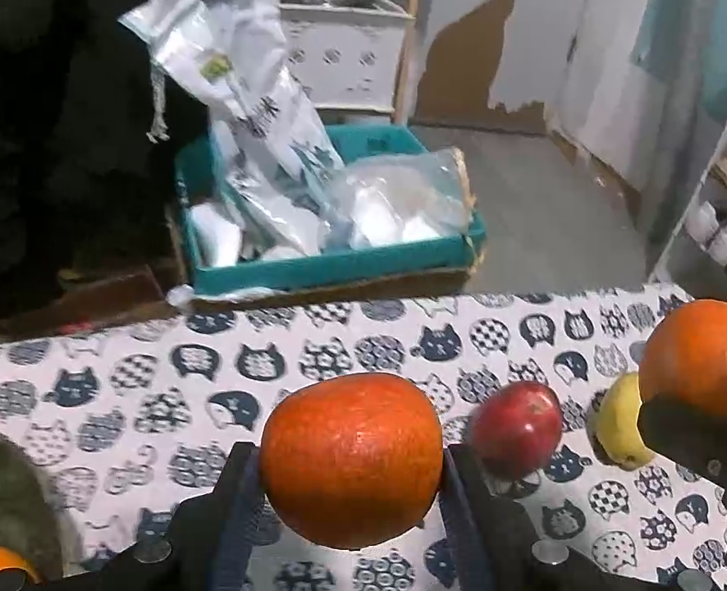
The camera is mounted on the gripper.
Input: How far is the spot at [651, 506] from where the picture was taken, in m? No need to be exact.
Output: ~0.35 meters
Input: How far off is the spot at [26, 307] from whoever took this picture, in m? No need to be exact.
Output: ~0.73 meters
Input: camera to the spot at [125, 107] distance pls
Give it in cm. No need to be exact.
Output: ~50 centimeters
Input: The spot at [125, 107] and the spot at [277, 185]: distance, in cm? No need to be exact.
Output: ~20 centimeters
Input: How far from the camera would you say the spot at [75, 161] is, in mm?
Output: ~534 millimeters
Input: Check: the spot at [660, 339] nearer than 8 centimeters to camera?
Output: no
